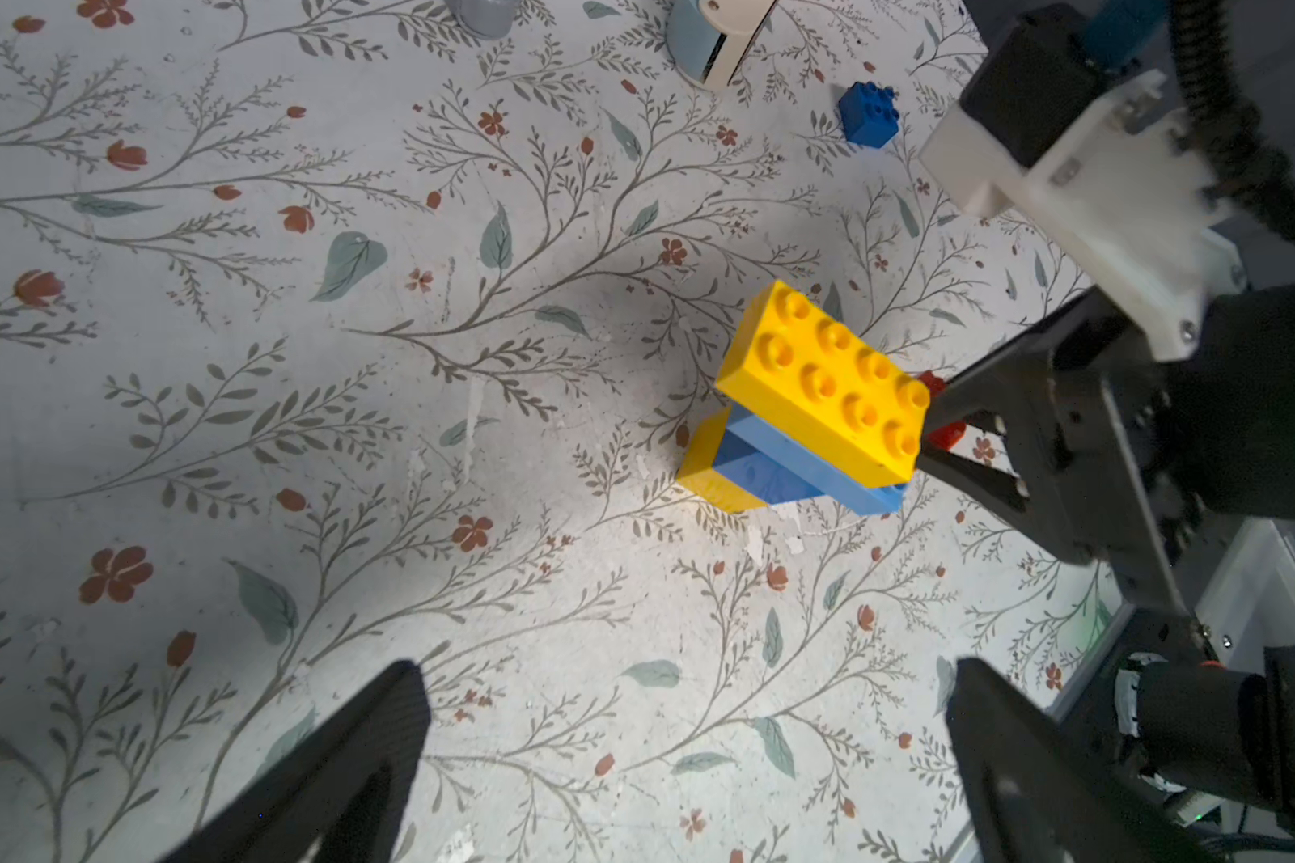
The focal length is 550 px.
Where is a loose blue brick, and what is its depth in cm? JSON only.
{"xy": [872, 113], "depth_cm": 36.6}
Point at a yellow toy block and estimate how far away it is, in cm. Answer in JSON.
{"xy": [817, 407], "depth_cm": 15.8}
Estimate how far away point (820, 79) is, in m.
0.389
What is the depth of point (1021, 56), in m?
0.148
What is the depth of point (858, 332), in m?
0.337
